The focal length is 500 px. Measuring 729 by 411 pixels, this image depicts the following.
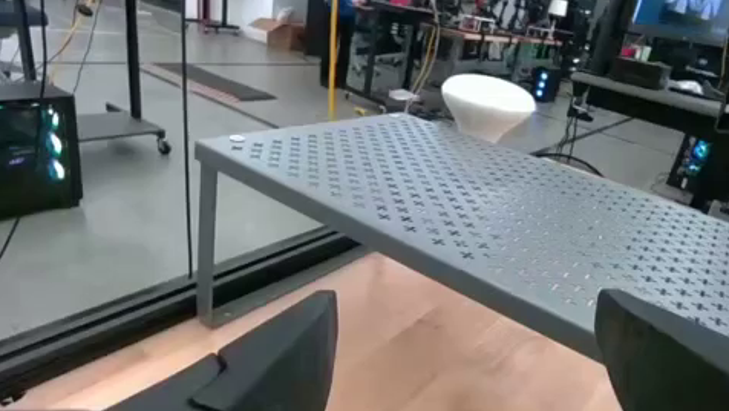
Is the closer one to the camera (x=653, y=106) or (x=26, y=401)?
(x=26, y=401)

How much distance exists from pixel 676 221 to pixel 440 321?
7.96 inches

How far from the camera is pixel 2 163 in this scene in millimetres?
2054

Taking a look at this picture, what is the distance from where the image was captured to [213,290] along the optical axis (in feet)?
1.335

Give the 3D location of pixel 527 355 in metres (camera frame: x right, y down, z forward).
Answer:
(0.132, 0.121, 0.387)

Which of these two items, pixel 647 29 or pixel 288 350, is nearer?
pixel 288 350

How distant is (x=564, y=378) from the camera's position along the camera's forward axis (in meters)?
0.368

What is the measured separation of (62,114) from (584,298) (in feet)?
7.874

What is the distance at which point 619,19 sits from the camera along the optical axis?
1.033 metres

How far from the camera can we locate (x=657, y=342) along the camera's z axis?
7.7cm

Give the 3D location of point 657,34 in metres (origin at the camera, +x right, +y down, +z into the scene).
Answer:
(0.658, -0.385, 1.054)

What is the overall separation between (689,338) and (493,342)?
340mm

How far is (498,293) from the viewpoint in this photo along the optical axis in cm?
20.9

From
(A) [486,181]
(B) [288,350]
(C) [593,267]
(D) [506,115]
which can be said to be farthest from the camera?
(D) [506,115]

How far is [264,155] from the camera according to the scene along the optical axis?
311 mm

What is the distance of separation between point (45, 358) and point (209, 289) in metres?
0.105

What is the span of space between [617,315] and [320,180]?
216 millimetres

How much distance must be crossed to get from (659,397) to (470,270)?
0.465ft

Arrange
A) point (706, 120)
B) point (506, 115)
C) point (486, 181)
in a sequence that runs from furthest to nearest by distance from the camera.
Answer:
point (706, 120) → point (506, 115) → point (486, 181)

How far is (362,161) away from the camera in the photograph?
12.79 inches

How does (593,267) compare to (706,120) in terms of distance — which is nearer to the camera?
(593,267)

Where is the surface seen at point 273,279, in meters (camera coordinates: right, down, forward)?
(-0.080, 0.067, 0.453)

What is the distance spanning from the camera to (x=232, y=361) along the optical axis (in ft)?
0.241
